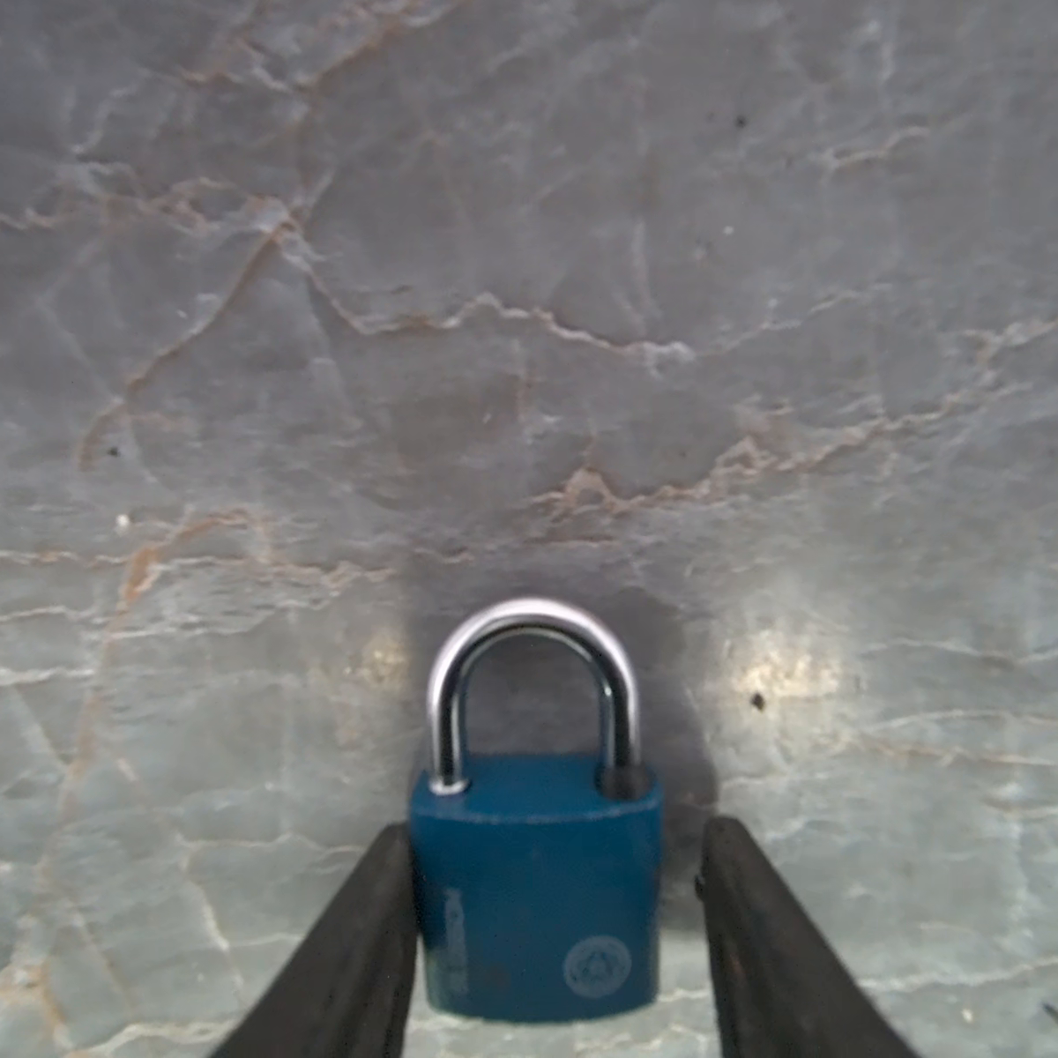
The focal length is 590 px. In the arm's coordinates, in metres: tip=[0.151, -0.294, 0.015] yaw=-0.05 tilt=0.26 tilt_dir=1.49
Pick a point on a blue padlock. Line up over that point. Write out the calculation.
Blue padlock: pixel (536, 835)
Spot straight below the gripper: (545, 864)
Gap right in the image ≈ -0.002 m
Gap up in the image ≈ 0.012 m
Image right, in the arm's axes = (cos(yaw), sin(yaw)) = (cos(-0.05), sin(-0.05)) = (0.999, -0.050)
Image up, in the arm's axes = (-sin(yaw), cos(yaw)) = (0.050, 0.999)
Move = gap right · image right + gap up · image up = -0.002 · (0.999, -0.050) + 0.012 · (0.050, 0.999) = (-0.001, 0.012) m
Target = tip + move = (0.151, -0.294) + (-0.001, 0.012) = (0.150, -0.282) m
Length of the move = √((-0.001)² + 0.012²) = 0.012 m
Lined up before moving (within 0.02 m)? 0.012 < 0.02, so yes
